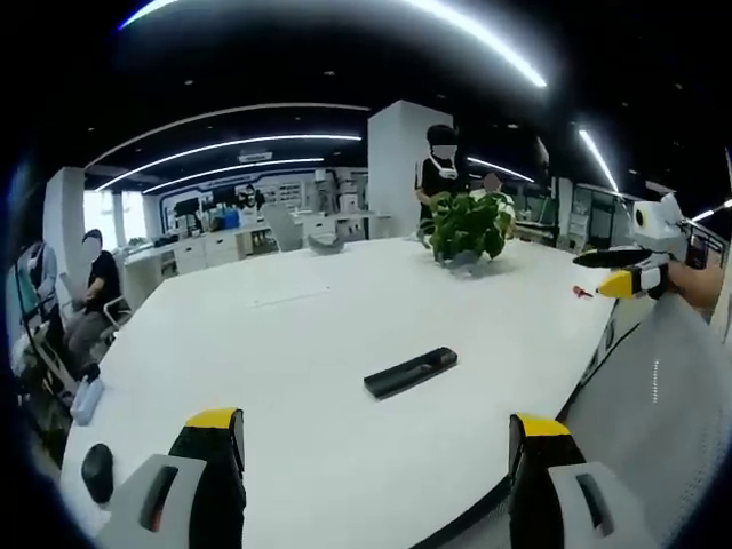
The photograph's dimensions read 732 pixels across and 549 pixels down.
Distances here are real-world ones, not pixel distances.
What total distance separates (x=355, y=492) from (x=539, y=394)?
0.918 ft

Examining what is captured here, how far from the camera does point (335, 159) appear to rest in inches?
177.68

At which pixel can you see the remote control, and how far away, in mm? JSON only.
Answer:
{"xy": [411, 374], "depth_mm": 326}

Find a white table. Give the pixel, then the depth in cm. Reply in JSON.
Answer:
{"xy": [286, 342], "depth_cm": 42.0}

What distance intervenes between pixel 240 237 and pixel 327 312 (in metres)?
2.530

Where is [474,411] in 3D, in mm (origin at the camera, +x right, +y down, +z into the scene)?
(123, 150, 268)

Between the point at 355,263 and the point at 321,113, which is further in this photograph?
the point at 321,113

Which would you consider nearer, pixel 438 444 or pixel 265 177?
pixel 438 444

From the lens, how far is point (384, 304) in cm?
56.0

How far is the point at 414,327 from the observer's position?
18.37 inches

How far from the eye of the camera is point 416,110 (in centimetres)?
254.3

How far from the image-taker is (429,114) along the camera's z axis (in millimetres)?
2619

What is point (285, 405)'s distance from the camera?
11.06 inches

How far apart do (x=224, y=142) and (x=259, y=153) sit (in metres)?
0.971

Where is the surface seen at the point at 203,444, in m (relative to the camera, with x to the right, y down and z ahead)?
(-0.067, 0.057, 0.061)

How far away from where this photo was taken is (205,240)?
2105 millimetres

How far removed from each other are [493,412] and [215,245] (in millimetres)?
2808

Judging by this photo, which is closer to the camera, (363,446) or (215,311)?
(363,446)

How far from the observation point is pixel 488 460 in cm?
19.6
